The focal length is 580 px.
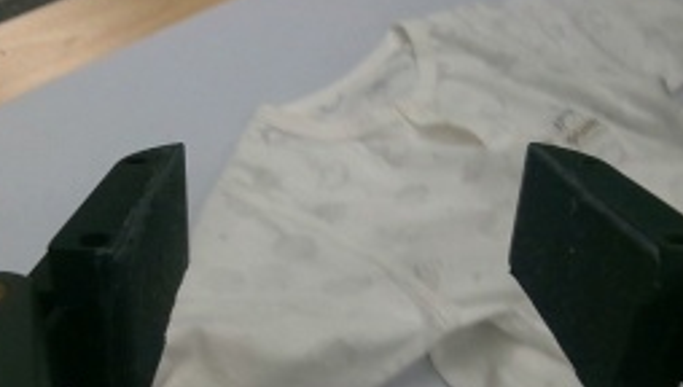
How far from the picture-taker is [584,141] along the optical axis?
33.1 cm

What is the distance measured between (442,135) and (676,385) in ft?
0.815

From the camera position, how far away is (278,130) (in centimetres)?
31.7

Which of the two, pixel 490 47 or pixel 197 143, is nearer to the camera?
pixel 197 143

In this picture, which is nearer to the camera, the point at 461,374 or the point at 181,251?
the point at 181,251

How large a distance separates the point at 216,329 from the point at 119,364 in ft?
0.547

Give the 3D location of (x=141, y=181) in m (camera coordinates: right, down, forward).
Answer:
(-0.033, -0.002, 0.094)

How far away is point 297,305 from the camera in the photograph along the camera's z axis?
252mm

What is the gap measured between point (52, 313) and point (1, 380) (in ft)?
0.056

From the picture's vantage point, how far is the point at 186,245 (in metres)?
0.117

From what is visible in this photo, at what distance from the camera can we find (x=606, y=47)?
0.388 m

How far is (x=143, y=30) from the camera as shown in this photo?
0.395 meters

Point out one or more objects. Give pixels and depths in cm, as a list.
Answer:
- white printed cotton garment (442, 229): 28.5 cm

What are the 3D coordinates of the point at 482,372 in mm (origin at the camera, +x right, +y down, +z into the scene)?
(59, 74, 240)

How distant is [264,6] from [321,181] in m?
0.152

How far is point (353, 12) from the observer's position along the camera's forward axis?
390mm

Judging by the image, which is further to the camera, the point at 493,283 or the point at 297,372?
the point at 493,283

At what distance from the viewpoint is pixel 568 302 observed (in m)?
0.097
